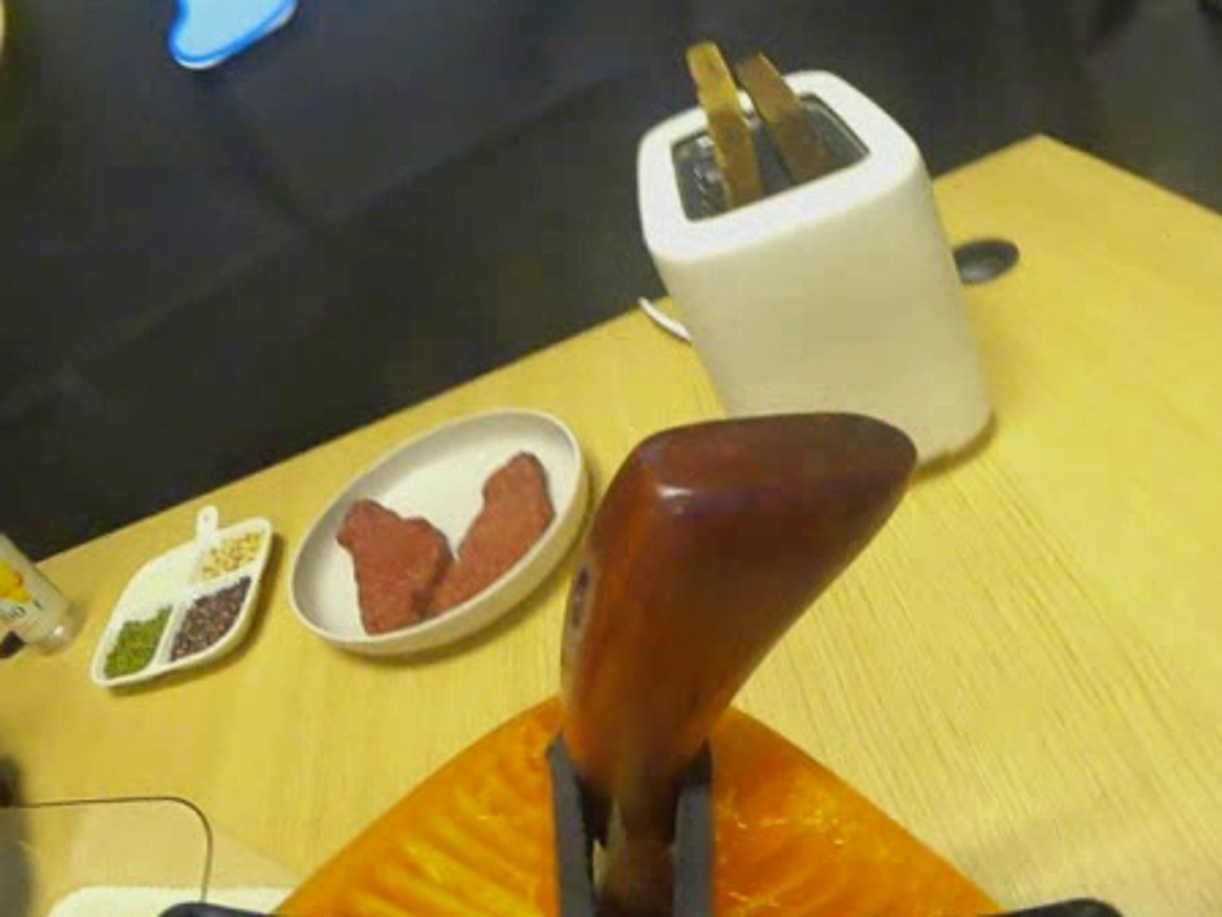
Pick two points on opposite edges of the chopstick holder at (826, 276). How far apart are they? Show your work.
Real size ~ 11.8 cm
Opposite edges: (680, 334), (950, 240)
Size in the image = sqrt((950 - 680)**2 + (334 - 240)**2) = 286 px
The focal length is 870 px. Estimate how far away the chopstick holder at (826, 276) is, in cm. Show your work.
Depth = focal length * real size / size in the image = 870 * 11.8 / 286 = 35.9 cm
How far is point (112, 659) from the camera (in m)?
0.515
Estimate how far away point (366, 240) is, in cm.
71.8
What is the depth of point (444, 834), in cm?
8.9
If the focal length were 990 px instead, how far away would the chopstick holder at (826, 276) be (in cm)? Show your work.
Depth = focal length * real size / size in the image = 990 * 11.8 / 286 = 40.8 cm
